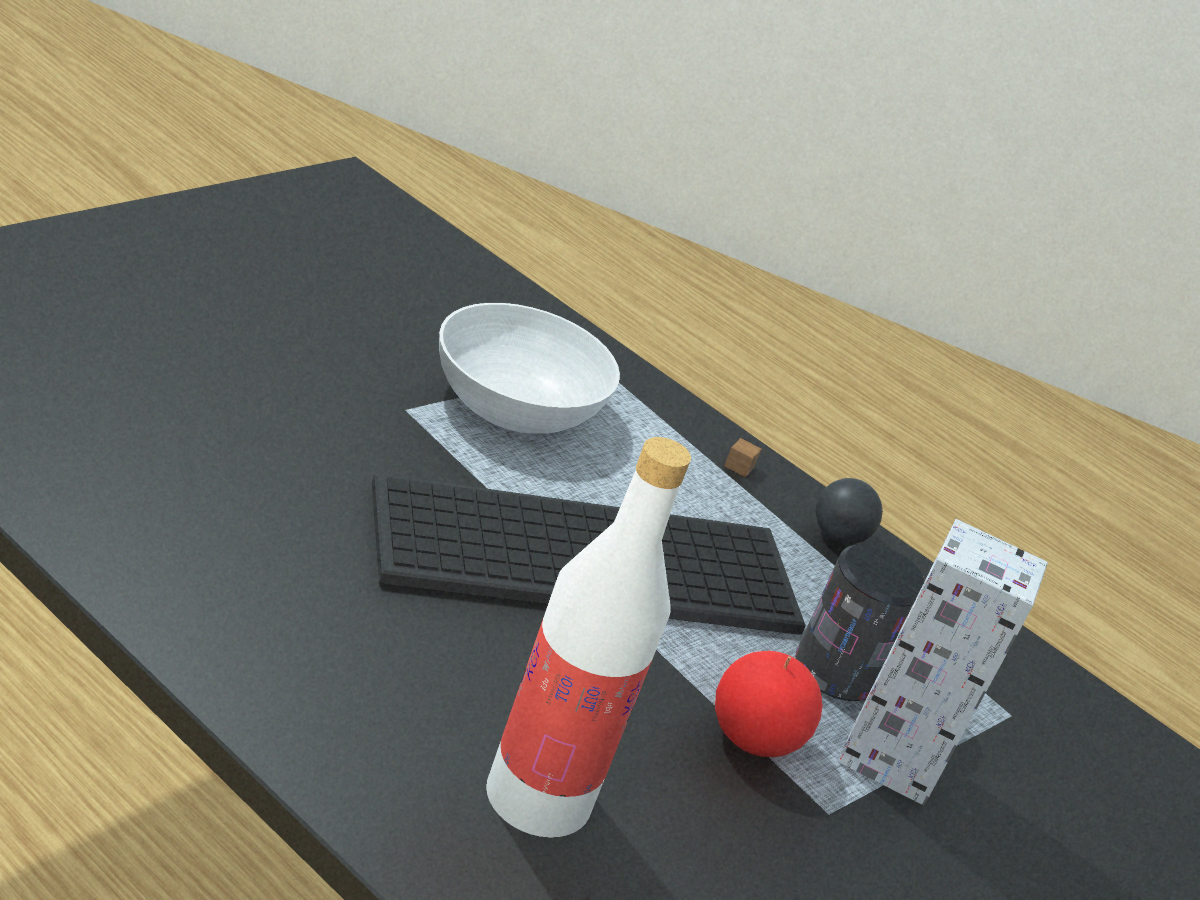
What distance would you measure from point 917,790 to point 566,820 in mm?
296

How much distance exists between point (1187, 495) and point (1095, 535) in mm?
376

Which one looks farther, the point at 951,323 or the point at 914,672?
the point at 951,323

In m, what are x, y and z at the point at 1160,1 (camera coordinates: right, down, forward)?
(1.145, -0.916, 3.556)

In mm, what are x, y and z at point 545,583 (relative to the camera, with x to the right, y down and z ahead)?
(-44, 107, 1390)

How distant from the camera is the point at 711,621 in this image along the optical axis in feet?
4.69

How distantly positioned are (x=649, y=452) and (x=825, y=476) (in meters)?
2.39

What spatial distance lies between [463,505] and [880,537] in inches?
16.25

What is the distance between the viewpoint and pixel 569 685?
3.654ft

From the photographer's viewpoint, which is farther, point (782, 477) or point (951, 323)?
point (951, 323)

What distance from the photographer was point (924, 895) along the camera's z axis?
124.4 centimetres

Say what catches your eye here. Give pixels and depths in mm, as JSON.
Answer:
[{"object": "keyboard", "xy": [552, 531], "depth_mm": 1446}, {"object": "can", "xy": [858, 619], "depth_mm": 1353}]

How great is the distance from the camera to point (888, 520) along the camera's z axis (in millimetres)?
3335

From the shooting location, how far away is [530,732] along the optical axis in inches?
45.15

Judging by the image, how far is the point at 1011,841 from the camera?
4.325 feet

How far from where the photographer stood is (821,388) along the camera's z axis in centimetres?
368.9

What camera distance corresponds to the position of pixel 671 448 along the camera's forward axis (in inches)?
41.74

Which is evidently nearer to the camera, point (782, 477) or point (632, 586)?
point (632, 586)
